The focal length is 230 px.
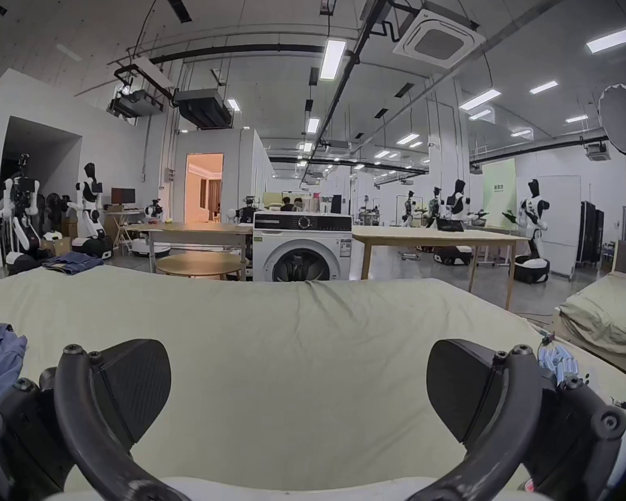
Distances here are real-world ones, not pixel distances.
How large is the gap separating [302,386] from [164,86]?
17.844 feet

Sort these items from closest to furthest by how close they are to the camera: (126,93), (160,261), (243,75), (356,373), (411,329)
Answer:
1. (356,373)
2. (411,329)
3. (160,261)
4. (126,93)
5. (243,75)

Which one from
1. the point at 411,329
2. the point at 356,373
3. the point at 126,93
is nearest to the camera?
the point at 356,373

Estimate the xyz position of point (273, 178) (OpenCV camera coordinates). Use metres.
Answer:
(-1.424, -2.595, 7.939)

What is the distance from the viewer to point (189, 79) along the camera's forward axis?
4558 millimetres

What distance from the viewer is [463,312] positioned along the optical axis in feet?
2.10

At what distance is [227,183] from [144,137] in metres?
2.76

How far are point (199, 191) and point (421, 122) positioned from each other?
26.399 ft

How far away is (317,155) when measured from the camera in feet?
26.32

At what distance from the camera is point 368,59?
476.4cm

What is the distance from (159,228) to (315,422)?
149.3 cm

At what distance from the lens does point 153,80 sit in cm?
308.4

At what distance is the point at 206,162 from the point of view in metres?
6.01

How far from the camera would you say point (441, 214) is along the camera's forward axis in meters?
4.75

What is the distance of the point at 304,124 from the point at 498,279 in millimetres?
8160

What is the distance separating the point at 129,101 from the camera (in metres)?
3.31

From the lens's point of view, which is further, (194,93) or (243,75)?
(243,75)

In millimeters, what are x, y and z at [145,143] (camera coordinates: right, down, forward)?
(-4435, -2763, 4535)

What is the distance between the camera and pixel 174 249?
3835mm

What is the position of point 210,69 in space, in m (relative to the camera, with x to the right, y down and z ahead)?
(-3.035, -5.432, 4.981)

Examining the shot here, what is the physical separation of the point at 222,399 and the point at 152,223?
1.70 metres

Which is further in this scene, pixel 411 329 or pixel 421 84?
pixel 421 84

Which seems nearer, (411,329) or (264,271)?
(411,329)
